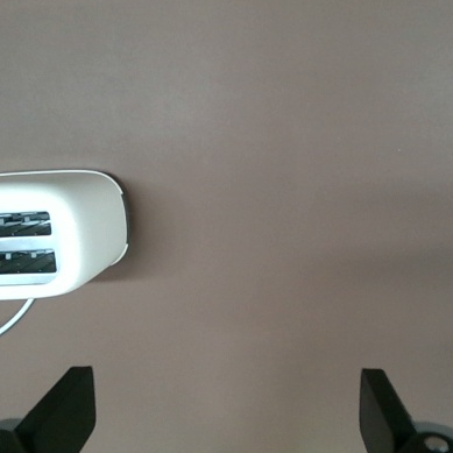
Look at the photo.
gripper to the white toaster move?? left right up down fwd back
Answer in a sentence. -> The displacement from the fingertips to the white toaster in the end-effector frame is 10.8 in left, 0.6 in up and 13.4 in forward.
